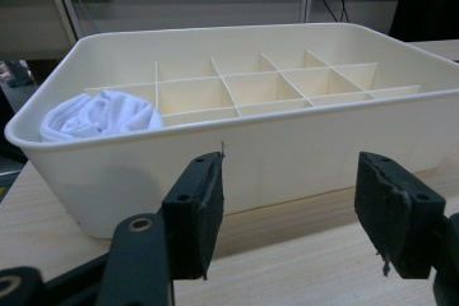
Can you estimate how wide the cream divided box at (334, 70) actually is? Approx. 28.0 centimetres.
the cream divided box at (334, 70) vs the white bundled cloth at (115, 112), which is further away The cream divided box.
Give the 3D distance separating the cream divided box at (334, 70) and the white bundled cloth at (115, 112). Approx. 20.4 centimetres.
